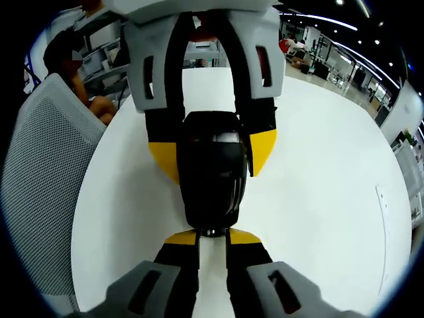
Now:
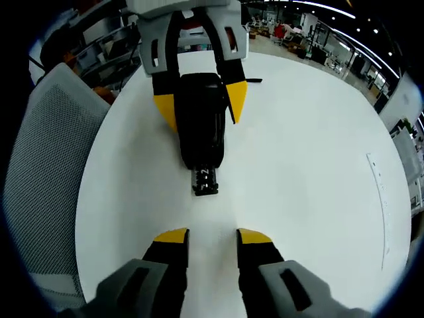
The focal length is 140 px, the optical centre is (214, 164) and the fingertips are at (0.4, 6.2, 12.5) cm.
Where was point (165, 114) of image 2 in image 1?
[165, 167]
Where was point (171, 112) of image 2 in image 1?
[172, 167]
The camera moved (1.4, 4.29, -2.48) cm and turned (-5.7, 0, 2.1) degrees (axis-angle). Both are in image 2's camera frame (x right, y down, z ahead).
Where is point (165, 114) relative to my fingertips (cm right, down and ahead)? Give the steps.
Match in image 1: (165, 167)
Lens distortion: too large to triangulate
Estimated depth ~ 13.2 cm
Right of the camera ~ -4.9 cm
Down from the camera ~ -5.1 cm
Offset = (right, down, depth) - fingertips = (-4.9, -5.1, 13.2) - (0.4, 6.2, 12.5) = (-5.3, -11.3, 0.7) cm
Between the fingers? no
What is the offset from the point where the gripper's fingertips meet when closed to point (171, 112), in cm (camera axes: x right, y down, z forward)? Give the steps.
Match in image 1: (172, 167)
Lens distortion: too large to triangulate
Estimated depth ~ 13.1 cm
Right of the camera ~ -4.3 cm
Down from the camera ~ -5.2 cm
Offset = (right, down, depth) - fingertips = (-4.3, -5.2, 13.1) - (0.4, 6.2, 12.5) = (-4.7, -11.4, 0.6) cm
Between the fingers? no
